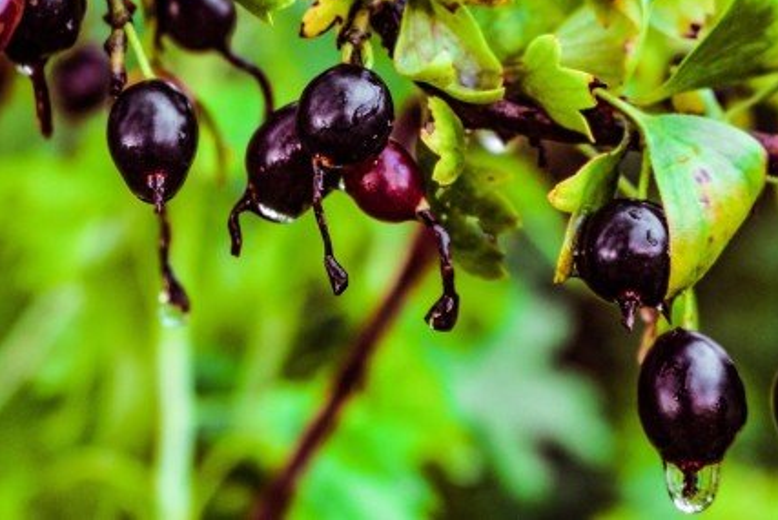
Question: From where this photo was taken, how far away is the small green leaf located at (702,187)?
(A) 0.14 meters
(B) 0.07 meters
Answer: A

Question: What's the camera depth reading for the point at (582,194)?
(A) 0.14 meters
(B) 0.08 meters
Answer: A

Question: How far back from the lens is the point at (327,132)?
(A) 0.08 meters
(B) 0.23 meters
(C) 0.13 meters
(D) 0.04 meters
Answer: C

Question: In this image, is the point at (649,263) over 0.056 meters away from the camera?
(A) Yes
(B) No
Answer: A

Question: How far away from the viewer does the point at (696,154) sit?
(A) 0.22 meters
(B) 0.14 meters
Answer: B

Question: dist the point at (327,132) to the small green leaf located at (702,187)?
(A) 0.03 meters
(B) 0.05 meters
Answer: A

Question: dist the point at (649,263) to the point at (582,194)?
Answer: 0.01 meters

